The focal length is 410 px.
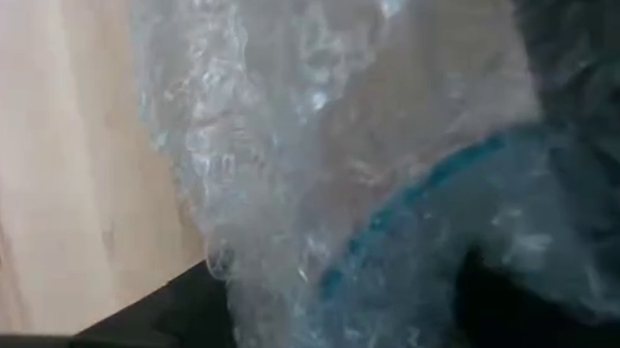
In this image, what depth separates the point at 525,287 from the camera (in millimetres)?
73

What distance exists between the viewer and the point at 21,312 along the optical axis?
14.4cm

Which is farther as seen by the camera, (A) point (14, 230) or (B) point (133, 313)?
(A) point (14, 230)

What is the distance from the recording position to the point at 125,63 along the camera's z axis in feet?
0.452

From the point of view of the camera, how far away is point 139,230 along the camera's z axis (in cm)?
14.2

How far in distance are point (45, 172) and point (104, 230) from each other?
0.029 meters

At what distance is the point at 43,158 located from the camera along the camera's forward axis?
0.141 metres

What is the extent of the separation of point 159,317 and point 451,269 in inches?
2.56

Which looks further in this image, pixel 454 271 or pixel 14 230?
pixel 14 230

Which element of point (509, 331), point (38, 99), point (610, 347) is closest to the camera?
point (610, 347)

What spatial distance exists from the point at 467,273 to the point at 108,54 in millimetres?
130

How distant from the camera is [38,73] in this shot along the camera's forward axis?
139 mm

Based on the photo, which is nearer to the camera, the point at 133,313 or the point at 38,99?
the point at 133,313

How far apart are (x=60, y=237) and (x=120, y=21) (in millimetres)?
78

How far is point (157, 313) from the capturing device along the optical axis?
63 mm

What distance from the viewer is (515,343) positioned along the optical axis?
0.234 feet

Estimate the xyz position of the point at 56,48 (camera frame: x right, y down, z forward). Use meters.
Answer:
(-0.087, -0.043, 0.138)

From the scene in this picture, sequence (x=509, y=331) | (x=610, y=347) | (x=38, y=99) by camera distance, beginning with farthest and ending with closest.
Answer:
1. (x=38, y=99)
2. (x=509, y=331)
3. (x=610, y=347)

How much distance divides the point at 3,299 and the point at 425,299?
0.147 metres

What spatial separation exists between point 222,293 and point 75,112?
0.102m

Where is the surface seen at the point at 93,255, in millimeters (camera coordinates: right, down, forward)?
(-77, 29, 143)

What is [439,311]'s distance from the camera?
0.094 meters

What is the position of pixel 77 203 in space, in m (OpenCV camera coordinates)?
(-0.082, 0.010, 0.141)
